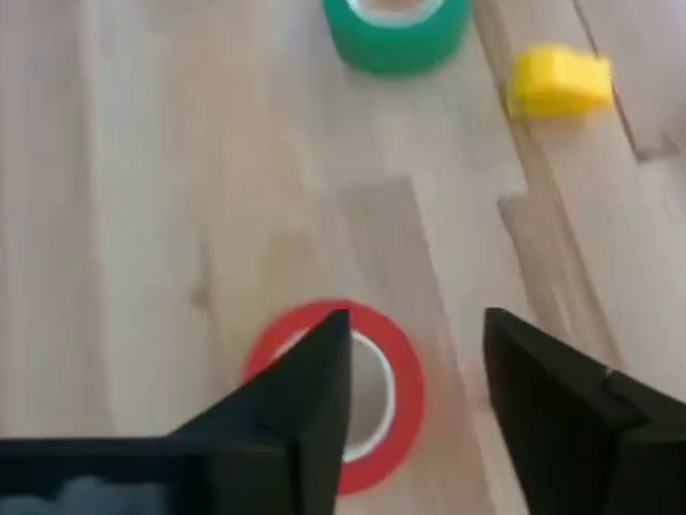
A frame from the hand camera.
In camera coordinates, the surface at x=333, y=320 has a depth of 9.9 centimeters.
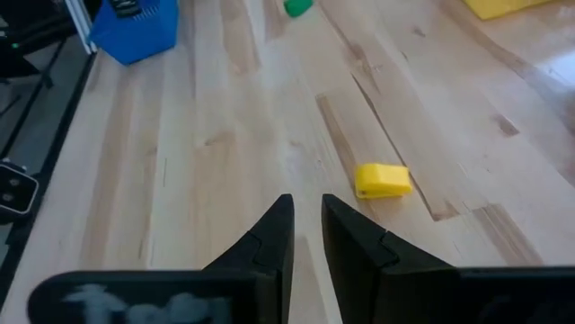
In camera coordinates, the surface at x=199, y=257 has a depth of 22.9 centimeters.
